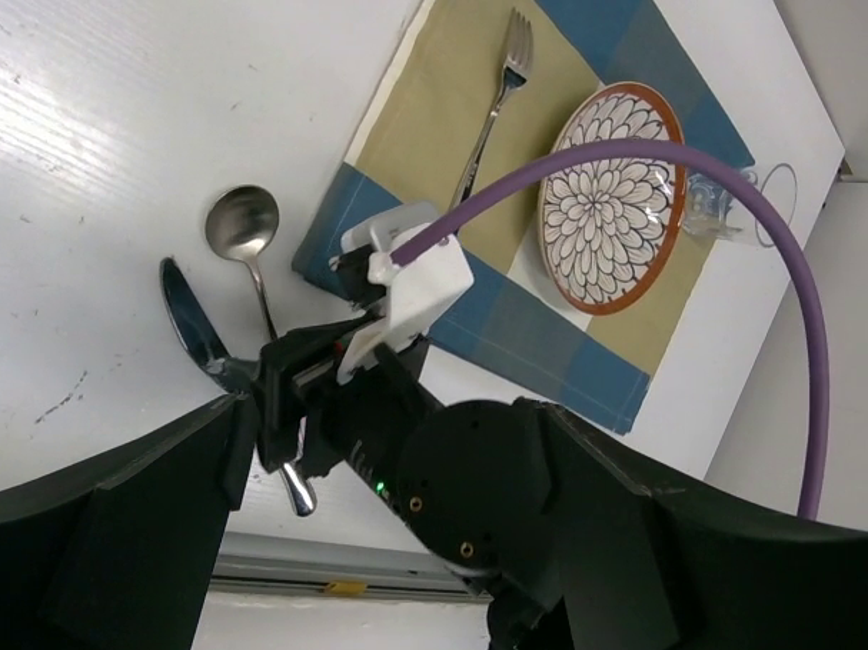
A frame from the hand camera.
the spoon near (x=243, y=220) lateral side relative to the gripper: left
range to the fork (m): 0.435
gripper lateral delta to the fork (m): 0.088 to the right
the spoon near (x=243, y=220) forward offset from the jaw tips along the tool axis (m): 0.192
